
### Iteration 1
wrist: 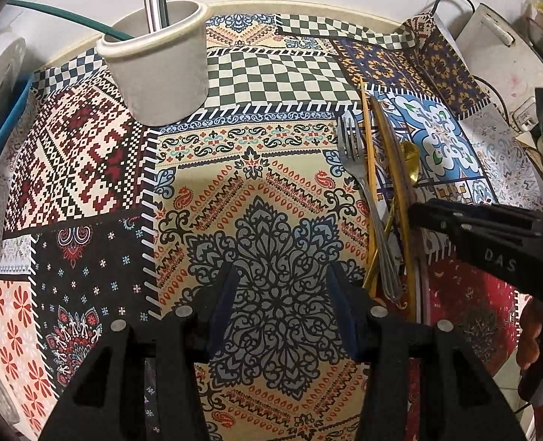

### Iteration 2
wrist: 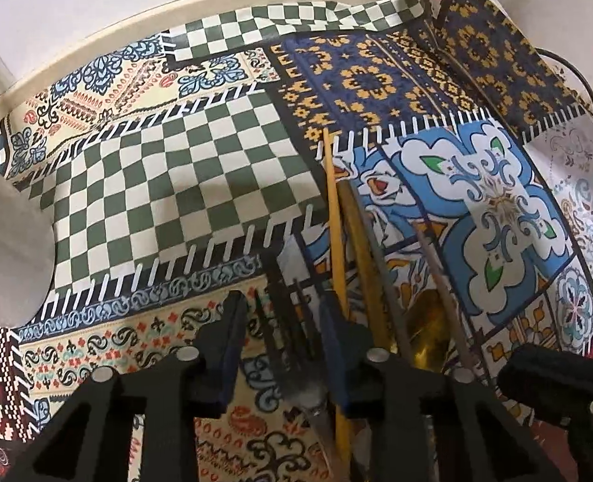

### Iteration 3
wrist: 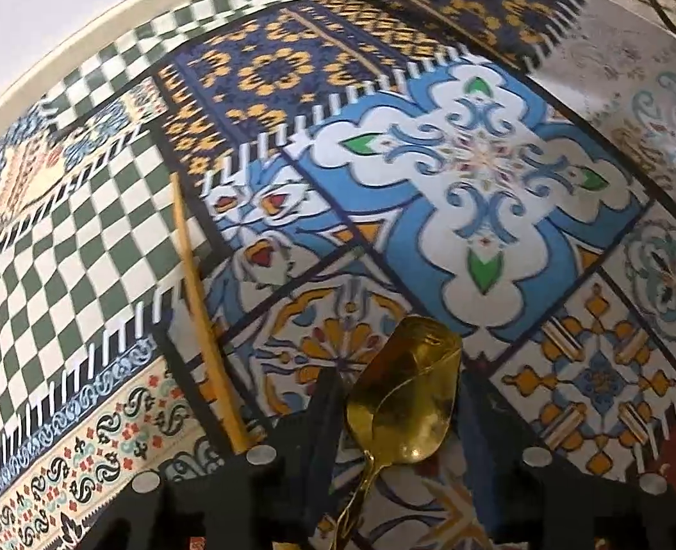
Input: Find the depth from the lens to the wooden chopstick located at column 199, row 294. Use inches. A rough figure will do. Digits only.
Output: 6
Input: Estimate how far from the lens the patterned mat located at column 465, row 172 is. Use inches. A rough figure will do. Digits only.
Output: 6
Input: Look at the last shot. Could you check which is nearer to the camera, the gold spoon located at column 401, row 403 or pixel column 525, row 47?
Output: gold spoon located at column 401, row 403
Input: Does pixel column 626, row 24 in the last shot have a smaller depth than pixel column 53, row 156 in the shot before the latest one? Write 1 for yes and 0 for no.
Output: 1
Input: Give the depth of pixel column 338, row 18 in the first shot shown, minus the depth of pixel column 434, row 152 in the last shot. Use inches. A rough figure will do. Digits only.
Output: 4
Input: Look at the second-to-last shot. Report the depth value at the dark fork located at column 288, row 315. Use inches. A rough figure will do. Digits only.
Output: 5
